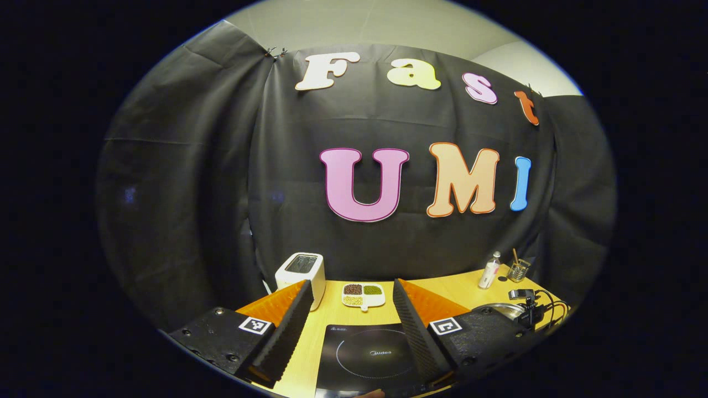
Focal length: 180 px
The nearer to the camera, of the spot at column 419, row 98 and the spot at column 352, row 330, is the spot at column 352, row 330.
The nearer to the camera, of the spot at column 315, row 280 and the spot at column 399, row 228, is the spot at column 315, row 280.
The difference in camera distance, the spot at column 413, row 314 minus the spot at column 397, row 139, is -483 mm.
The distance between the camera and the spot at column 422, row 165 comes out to 566 mm.
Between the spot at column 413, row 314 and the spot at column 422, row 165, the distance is 566 mm.
